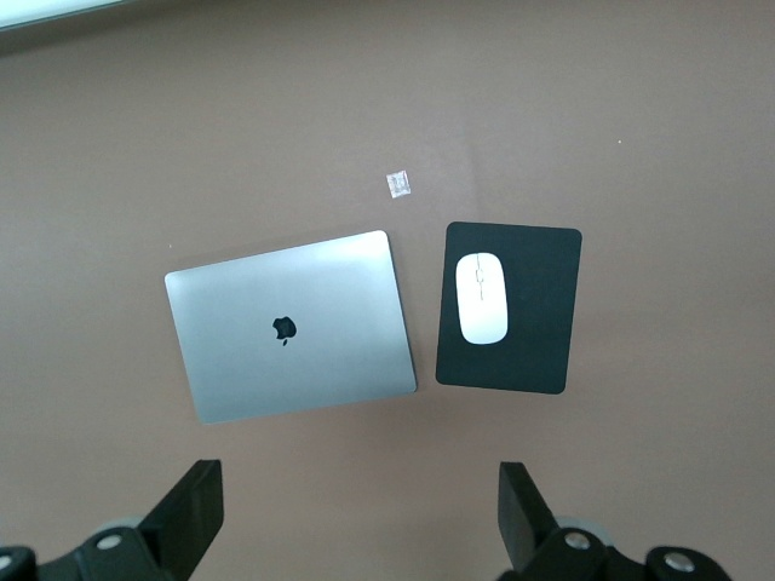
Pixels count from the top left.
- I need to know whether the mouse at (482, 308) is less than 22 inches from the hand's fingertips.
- Yes.
